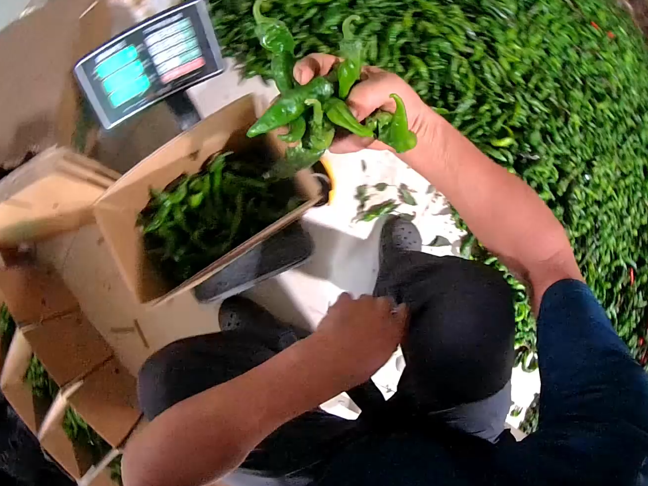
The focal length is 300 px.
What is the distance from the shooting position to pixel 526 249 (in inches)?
10.95

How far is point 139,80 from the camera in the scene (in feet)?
1.242

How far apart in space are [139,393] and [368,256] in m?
0.598

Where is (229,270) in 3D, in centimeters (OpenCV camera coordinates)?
(-19.6, 5.8, 60.8)

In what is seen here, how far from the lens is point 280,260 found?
64.2 cm

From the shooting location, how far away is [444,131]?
0.911ft

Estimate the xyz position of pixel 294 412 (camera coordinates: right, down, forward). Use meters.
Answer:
(-0.026, 0.147, 0.234)

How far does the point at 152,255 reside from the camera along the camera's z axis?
1.461 ft

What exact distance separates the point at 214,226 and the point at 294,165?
26.1cm

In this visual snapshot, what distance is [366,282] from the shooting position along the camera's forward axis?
2.472 feet

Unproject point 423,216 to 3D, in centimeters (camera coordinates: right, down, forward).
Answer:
(26.3, -6.8, 77.4)

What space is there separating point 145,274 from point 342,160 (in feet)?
1.727

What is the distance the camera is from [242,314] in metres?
0.670

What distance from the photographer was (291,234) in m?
0.636

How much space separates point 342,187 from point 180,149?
440mm

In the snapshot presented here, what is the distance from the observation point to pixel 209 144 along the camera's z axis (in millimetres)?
433
